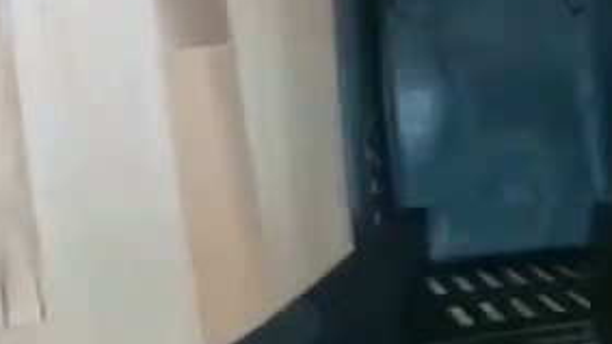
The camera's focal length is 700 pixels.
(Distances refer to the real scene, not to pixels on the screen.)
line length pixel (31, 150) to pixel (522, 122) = 16.0 cm
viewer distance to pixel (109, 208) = 23.7 cm
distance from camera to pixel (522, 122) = 23.8 cm
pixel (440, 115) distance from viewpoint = 23.6 cm
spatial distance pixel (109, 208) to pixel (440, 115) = 11.0 cm
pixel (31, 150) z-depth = 23.9 cm
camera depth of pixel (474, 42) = 23.8 cm
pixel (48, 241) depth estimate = 23.6 cm
